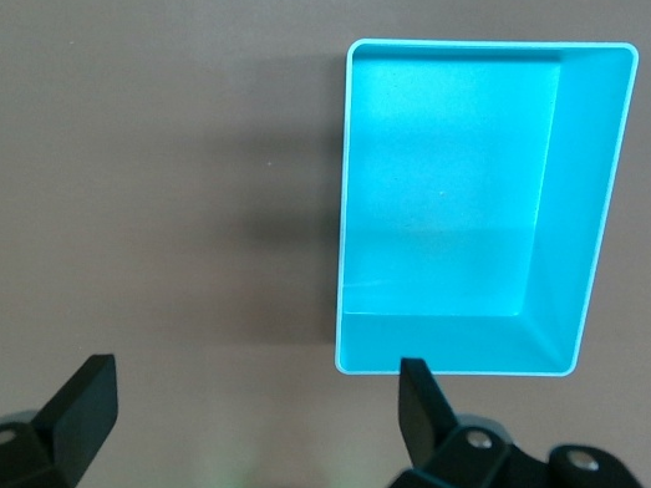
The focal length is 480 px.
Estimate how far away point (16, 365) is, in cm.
59.9
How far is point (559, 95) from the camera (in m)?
0.497
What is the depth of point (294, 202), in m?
0.537
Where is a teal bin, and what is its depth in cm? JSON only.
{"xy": [483, 143], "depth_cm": 51.6}
